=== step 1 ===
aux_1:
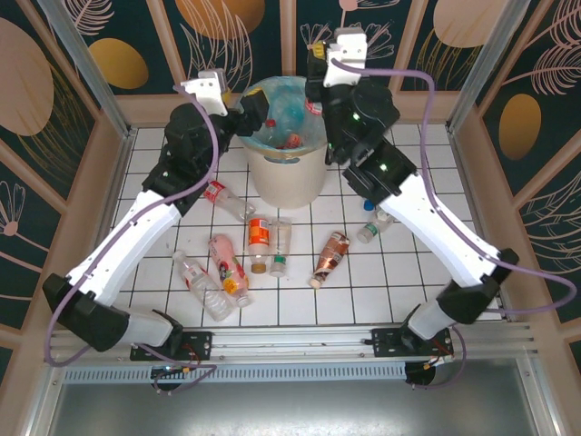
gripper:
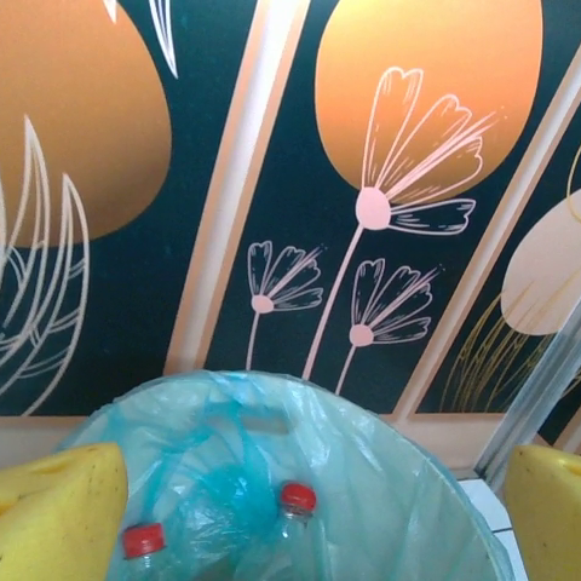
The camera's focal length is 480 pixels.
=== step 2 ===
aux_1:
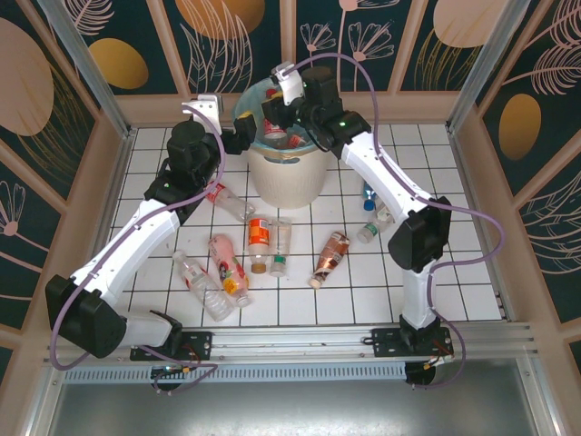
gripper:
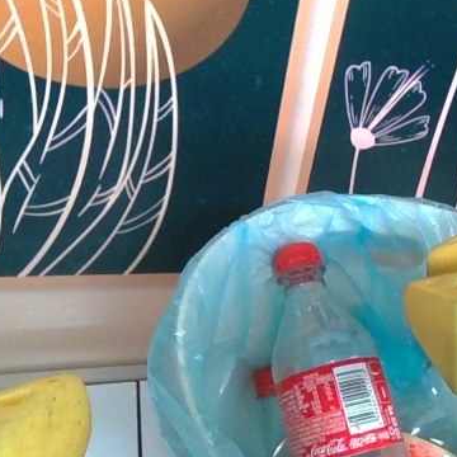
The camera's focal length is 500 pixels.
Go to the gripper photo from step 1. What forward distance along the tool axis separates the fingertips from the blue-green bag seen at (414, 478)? Looks like 18.5 cm.
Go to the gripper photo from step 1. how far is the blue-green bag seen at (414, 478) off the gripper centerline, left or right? It's 7.5 cm to the right.
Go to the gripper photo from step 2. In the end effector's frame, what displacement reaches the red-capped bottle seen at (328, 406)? It's 1.9 cm to the right, 12.9 cm down and 11.8 cm forward.
